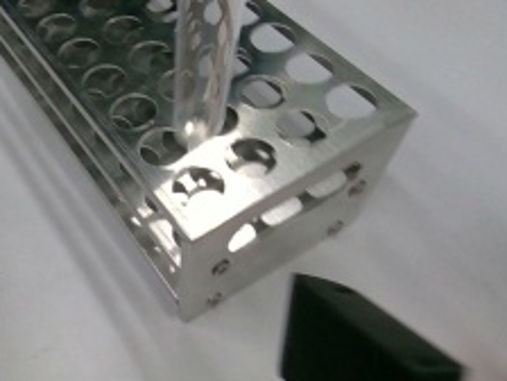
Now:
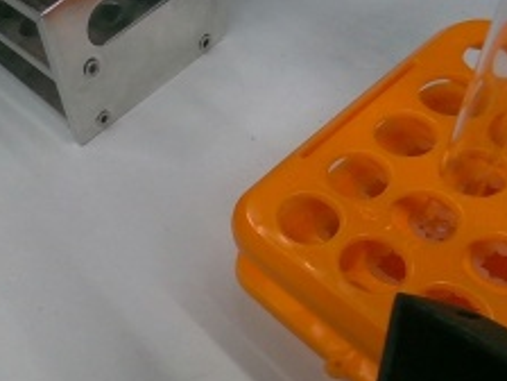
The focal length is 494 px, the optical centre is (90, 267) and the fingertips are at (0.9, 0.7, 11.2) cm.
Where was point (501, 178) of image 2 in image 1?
out of view
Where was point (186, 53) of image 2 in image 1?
[313, 240]
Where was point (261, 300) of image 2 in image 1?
out of view
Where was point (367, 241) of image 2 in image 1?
out of view
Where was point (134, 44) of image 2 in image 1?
[269, 244]
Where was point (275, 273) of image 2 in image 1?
out of view
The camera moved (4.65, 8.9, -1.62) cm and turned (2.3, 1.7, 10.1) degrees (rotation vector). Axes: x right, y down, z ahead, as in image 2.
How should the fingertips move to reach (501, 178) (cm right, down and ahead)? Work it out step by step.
In image 1: out of view, so can't triangulate
Estimated depth ≈ 14.5 cm
Right of the camera ≈ 12.2 cm
Down from the camera ≈ -2.7 cm
Offset = (right, down, depth) - fingertips = (12.2, -2.7, 14.5) - (0.9, 0.7, 11.2) = (11.3, -3.4, 3.3) cm
Would the fingertips close on that exact spot? no
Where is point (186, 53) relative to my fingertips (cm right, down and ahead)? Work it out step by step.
In image 1: (313, 240)
Lens distortion: small
Without the rotation = (313, 240) rotated by (-2.3, -1.7, -10.1) degrees = (289, 223)
Shift in y = 223 - 53 = 170 px
Pixels from centre = 223 - 267 = -44 px
Depth = (focal length × move down - pixels from centre × move ahead) / shift = (494 × 8.9 - (-44) × (-1.62)) / 170 = (4396.6 - 71.28) / 170 = 4325.32 / 170 = 25.4 cm
Right of the camera = (x - centre x) × depth / focal length = (186 - 90) × 25.4 / 494 = 4.9 cm
Down from the camera = (y - centre y) × depth / focal length = (53 - 267) × 25.4 / 494 = -11.0 cm
Offset = (right, down, depth) - fingertips = (4.9, -11.0, 25.4) - (0.9, 0.7, 11.2) = (4.0, -11.7, 14.2) cm
Would the fingertips close on that exact spot? no
